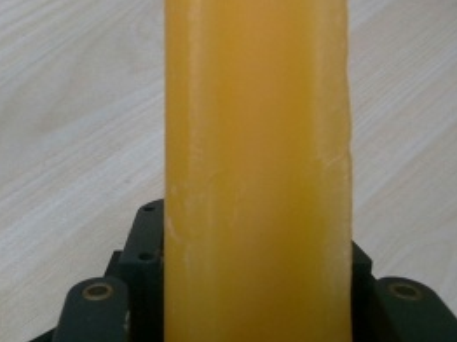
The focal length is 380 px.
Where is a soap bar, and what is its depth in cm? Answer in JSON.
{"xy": [257, 241], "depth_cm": 6.4}
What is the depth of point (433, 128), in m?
0.22
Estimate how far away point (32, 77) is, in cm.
19.5
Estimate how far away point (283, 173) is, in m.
0.06
